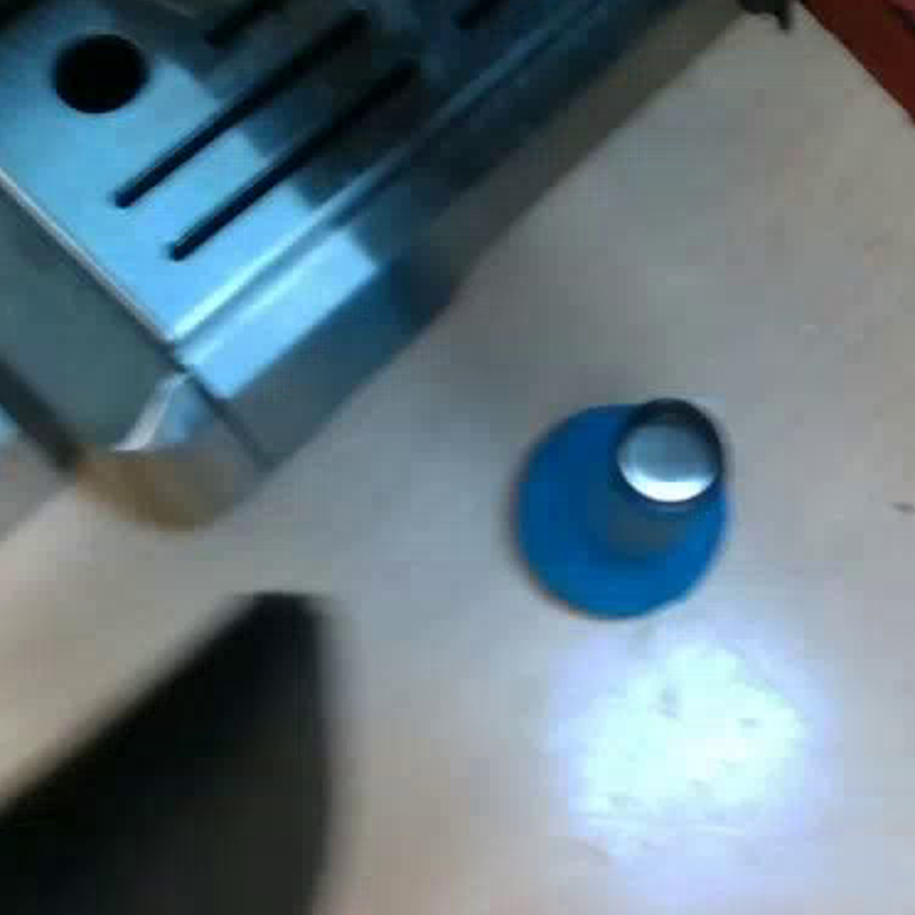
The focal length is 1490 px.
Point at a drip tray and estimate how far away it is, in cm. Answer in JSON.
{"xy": [229, 153], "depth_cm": 30.9}
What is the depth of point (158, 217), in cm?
30.2
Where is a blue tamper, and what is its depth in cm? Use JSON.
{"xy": [623, 510], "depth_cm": 29.7}
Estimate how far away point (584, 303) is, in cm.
37.3
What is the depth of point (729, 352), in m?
0.38
